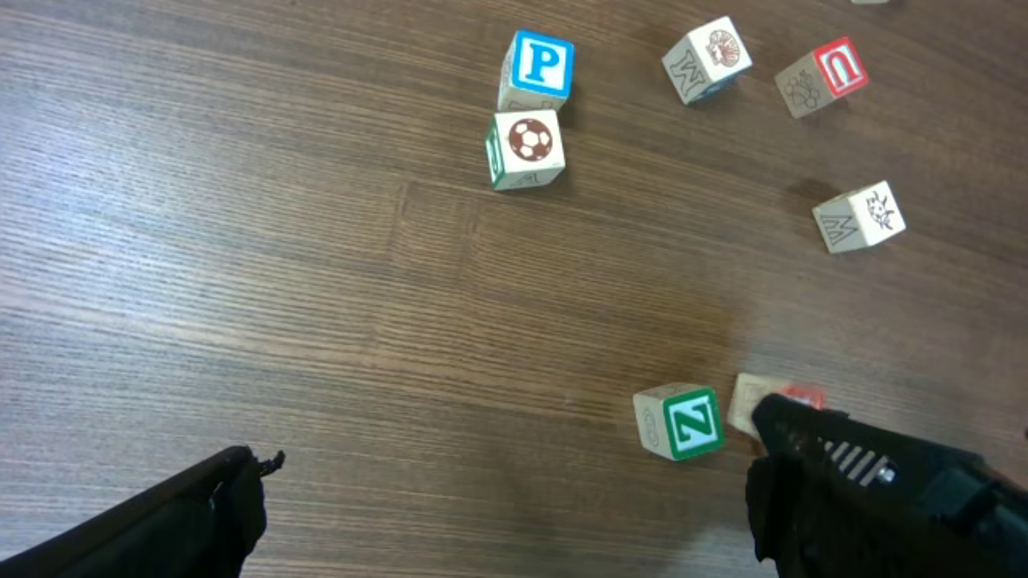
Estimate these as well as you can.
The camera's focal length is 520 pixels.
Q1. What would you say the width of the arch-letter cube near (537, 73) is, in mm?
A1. 34

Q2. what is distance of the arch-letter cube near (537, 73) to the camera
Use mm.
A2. 251

